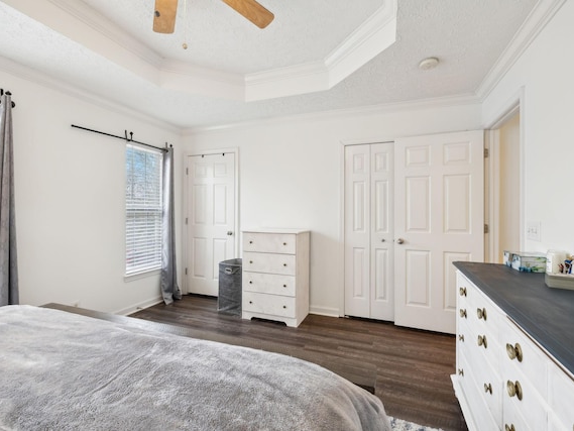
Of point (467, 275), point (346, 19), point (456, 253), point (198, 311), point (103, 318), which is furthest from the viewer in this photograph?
point (198, 311)

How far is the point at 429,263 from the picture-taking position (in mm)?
2782

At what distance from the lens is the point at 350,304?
3165mm

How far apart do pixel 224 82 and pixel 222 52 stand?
16.2 inches

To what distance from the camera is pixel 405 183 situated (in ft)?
9.37

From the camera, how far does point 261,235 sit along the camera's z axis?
3.03 m

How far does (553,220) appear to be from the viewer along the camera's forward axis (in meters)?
1.47

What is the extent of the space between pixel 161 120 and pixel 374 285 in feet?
11.2

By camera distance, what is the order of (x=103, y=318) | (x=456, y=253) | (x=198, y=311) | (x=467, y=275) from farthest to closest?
(x=198, y=311) → (x=456, y=253) → (x=103, y=318) → (x=467, y=275)

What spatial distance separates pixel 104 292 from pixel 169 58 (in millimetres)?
2545

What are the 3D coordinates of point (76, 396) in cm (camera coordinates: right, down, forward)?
(-61, 53, 78)

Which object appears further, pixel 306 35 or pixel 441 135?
pixel 441 135

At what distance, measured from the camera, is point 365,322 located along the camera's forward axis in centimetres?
303

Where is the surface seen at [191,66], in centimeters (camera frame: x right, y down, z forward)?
(-96, -150, 269)

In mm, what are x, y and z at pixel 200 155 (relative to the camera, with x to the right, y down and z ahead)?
(-1259, -866, 3907)

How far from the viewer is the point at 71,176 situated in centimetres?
265

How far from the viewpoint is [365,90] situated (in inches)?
105

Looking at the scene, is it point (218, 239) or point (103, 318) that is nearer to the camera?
point (103, 318)

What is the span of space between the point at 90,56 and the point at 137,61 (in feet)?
1.26

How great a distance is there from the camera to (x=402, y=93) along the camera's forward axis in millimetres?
2727

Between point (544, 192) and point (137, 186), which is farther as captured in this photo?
point (137, 186)

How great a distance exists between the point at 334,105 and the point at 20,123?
2.93 meters

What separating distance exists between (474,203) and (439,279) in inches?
32.8
